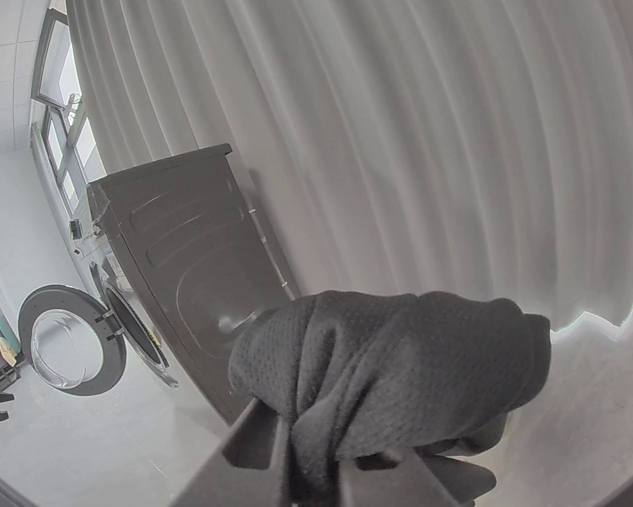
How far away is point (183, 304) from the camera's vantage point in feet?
1.852

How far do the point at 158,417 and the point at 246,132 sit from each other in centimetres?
120.3

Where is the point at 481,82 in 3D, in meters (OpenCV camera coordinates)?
(0.376, -0.373, 0.475)

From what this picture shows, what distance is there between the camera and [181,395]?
750 millimetres

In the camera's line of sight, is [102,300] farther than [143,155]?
No

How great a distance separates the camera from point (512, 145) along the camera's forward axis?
51.7 centimetres

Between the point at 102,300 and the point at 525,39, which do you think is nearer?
the point at 525,39

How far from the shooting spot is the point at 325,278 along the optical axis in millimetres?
1002

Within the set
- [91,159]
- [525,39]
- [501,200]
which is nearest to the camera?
[525,39]

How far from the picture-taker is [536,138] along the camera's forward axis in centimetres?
47.3

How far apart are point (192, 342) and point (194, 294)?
0.368 feet

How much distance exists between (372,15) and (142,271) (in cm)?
79.9

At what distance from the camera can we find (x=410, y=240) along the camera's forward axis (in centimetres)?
74.1

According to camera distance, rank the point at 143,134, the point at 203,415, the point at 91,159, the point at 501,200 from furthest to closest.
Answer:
1. the point at 91,159
2. the point at 143,134
3. the point at 203,415
4. the point at 501,200

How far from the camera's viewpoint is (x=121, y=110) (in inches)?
41.92

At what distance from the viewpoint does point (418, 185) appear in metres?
0.659

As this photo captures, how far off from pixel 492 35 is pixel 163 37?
1.096 m

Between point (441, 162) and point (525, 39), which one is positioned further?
point (441, 162)

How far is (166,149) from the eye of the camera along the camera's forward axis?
1034mm

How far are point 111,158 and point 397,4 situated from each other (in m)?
1.656

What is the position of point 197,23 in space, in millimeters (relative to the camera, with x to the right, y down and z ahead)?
(-408, -778, 670)

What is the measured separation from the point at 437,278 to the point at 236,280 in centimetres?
55.8

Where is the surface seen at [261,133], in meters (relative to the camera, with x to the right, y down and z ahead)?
(-0.182, -0.394, 0.823)
